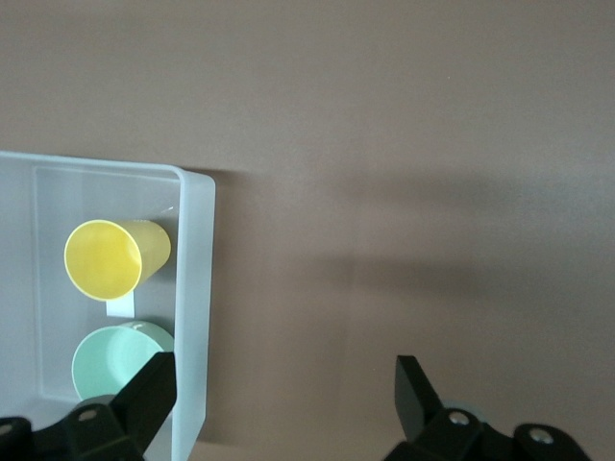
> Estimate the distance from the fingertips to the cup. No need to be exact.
I'd put it at 306mm.
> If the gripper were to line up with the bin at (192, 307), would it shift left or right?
It's left for the bin.
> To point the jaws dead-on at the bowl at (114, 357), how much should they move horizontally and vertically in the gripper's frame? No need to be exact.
Move 229mm to the left and 113mm down.
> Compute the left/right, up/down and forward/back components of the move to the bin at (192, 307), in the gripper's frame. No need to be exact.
Go 108mm to the left, 29mm down and 206mm forward.
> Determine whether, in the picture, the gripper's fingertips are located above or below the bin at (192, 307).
The gripper's fingertips appear below the bin at (192, 307) in the picture.
